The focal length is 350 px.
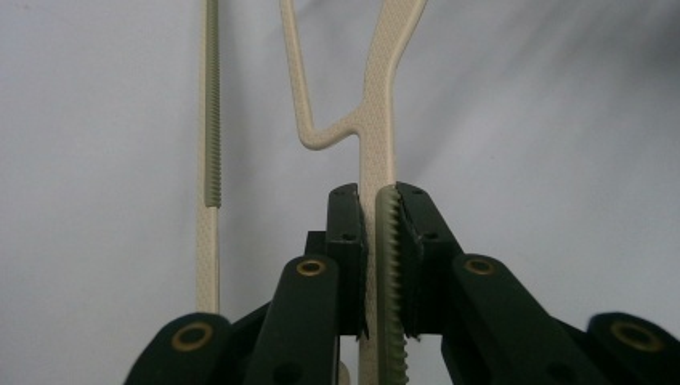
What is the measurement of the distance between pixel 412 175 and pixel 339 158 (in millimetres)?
39

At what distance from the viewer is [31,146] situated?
0.607 ft

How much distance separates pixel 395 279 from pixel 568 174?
149 mm

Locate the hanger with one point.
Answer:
[377, 161]

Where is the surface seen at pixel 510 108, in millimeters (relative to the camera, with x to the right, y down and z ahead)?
(97, -48, 198)

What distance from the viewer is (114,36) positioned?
8.58 inches

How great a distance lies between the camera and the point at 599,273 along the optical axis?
0.161m

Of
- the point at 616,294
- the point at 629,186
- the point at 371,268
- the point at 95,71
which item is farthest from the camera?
the point at 95,71

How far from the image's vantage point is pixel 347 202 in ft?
0.300

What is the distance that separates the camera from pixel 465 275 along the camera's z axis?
0.066m

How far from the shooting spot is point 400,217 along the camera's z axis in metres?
0.088

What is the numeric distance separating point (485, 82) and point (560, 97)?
0.044 meters

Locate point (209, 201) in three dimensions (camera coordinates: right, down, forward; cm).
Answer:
(-6.1, 0.4, 16.3)

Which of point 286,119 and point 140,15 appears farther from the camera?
point 140,15

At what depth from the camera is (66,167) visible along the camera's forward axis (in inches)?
7.10

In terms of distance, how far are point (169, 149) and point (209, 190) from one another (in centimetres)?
4.2

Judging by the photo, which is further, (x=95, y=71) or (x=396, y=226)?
(x=95, y=71)

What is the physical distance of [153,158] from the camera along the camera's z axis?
18.4 centimetres
